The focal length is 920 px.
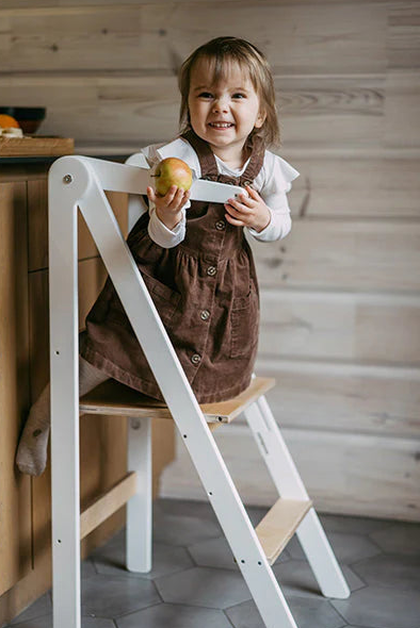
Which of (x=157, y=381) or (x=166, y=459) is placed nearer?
(x=157, y=381)

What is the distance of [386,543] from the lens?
7.96ft

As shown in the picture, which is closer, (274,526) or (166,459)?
(274,526)

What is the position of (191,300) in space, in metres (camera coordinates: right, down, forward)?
(-0.04, -0.03, 1.77)

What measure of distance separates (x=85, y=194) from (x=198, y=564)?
3.40ft

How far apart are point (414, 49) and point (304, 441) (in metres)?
1.11

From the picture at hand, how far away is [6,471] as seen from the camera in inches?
71.9

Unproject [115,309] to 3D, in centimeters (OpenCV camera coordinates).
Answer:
(-19, -1, 183)

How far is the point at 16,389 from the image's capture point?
6.07 feet

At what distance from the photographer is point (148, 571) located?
7.26 ft

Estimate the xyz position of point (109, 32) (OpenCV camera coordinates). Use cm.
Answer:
(-28, -79, 258)

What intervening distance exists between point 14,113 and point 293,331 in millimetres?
957

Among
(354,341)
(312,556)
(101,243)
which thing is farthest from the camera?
(354,341)

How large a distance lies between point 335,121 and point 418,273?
0.47 meters

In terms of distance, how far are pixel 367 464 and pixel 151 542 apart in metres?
0.66

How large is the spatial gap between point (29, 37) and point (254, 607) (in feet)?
5.49

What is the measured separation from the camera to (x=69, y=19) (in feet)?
8.51

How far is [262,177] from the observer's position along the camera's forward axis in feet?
6.02

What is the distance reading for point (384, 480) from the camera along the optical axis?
2.59m

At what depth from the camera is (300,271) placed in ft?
8.38

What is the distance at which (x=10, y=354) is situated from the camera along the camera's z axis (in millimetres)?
1816

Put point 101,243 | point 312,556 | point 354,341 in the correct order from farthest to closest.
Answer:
1. point 354,341
2. point 312,556
3. point 101,243

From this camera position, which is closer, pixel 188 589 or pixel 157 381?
pixel 157 381
